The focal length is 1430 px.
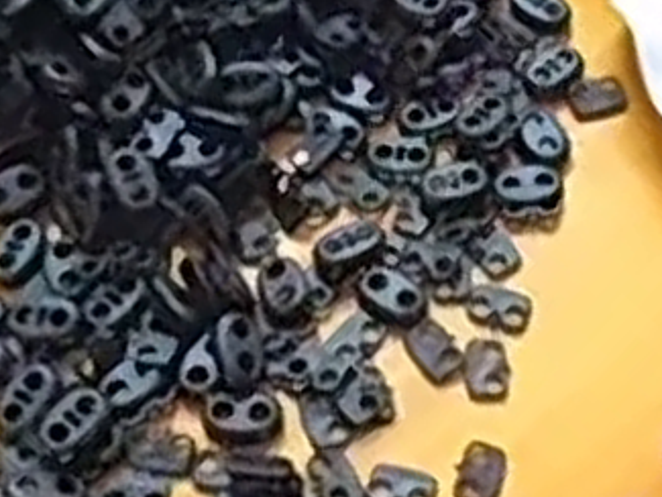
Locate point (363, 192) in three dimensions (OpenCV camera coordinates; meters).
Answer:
(0.010, -0.017, 0.434)

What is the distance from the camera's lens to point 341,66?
449mm

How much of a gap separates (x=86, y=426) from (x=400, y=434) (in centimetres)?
8.5

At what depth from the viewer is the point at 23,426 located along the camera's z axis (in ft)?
1.295

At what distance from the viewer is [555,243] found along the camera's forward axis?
42.4cm

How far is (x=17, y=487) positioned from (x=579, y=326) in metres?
0.162

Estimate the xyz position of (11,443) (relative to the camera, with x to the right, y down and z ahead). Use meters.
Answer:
(-0.086, 0.052, 0.394)

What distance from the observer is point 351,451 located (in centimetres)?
39.3

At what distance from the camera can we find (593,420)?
39.6 centimetres

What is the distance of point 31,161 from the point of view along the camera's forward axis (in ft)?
1.416

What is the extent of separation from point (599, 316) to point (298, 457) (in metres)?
0.096

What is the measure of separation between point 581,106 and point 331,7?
0.086 m

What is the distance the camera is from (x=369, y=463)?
392 millimetres

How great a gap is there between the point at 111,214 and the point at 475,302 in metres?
0.110

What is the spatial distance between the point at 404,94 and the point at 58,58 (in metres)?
0.107

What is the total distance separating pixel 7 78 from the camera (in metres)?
0.428

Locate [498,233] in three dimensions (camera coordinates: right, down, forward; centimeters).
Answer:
(5.0, -0.5, 42.5)

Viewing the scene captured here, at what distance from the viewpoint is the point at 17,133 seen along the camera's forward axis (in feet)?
1.409
